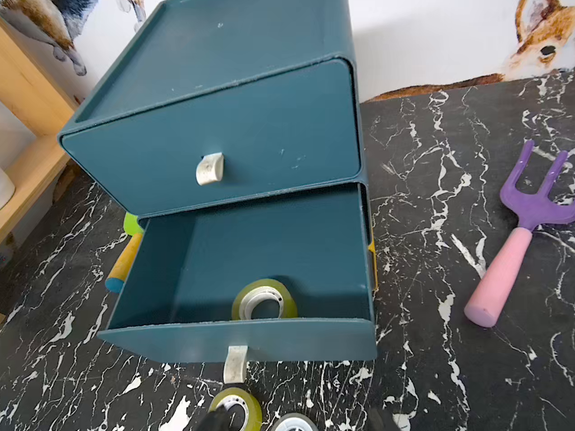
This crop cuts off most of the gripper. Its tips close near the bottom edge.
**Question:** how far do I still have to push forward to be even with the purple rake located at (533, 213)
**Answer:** Around 23.1 cm to go.

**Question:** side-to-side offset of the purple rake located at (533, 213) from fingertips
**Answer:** Probably 23.8 cm to the right.

